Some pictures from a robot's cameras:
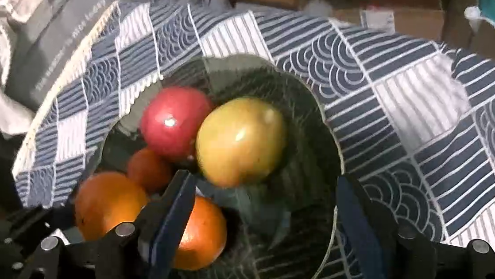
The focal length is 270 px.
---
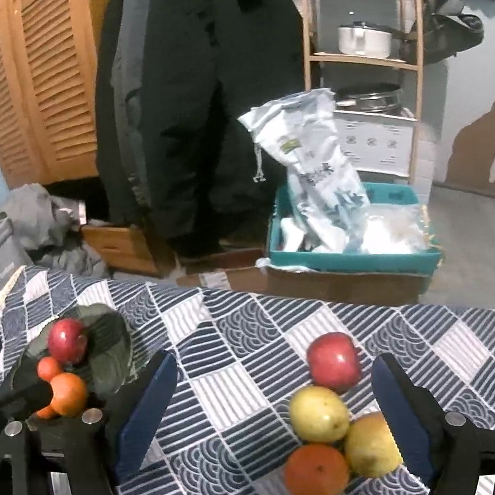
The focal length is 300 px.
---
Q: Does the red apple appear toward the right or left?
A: Right
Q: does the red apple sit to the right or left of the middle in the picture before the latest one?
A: Left
